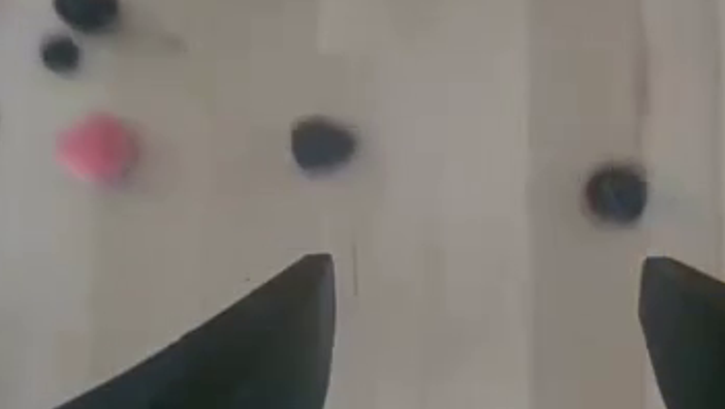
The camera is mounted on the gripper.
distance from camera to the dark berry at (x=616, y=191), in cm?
Approximately 26.2 cm
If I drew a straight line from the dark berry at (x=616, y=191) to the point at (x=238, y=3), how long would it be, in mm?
Approximately 183 mm
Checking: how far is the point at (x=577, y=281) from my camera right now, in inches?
Approximately 10.9 in
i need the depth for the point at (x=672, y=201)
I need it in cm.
Approximately 27.4 cm
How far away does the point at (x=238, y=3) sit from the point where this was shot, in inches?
Approximately 12.0 in
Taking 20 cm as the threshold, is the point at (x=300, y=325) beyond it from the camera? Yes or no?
No
